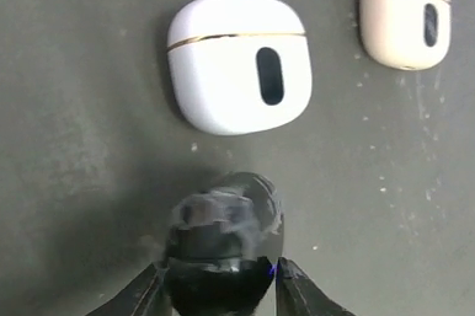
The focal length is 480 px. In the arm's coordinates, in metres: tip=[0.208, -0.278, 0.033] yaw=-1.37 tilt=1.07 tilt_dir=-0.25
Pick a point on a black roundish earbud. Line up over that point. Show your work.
Black roundish earbud: at (225, 241)
Where the gripper would land: (222, 272)
Error right in the image ≈ -0.015 m
Error up in the image ≈ 0.010 m
Image right, in the arm's axes = (cos(yaw), sin(yaw)) = (cos(-1.37), sin(-1.37)) = (0.199, -0.980)
Image up, in the arm's axes = (-sin(yaw), cos(yaw)) = (0.980, 0.199)
Move = error right * image right + error up * image up = -0.015 * (0.199, -0.980) + 0.010 * (0.980, 0.199) = (0.007, 0.017) m
New position = tip + move = (0.208, -0.278) + (0.007, 0.017) = (0.215, -0.261) m
Distance to move = sqrt(0.007^2 + 0.017^2) = 0.018 m
Lined up to begin with (within 0.02 m)? 0.018 < 0.02, so yes
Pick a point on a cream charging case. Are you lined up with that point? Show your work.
Cream charging case: at (239, 47)
Where the gripper would land: (222, 272)
Error right in the image ≈ 0.003 m
Error up in the image ≈ 0.071 m
Image right, in the arm's axes = (cos(yaw), sin(yaw)) = (cos(-1.37), sin(-1.37)) = (0.199, -0.980)
Image up, in the arm's axes = (-sin(yaw), cos(yaw)) = (0.980, 0.199)
Move = error right * image right + error up * image up = 0.003 * (0.199, -0.980) + 0.071 * (0.980, 0.199) = (0.070, 0.011) m
New position = tip + move = (0.208, -0.278) + (0.070, 0.011) = (0.278, -0.267) m
Distance to move = sqrt(0.070^2 + 0.011^2) = 0.071 m
Lined up (within 0.02 m)? 0.071 >= 0.02, so no
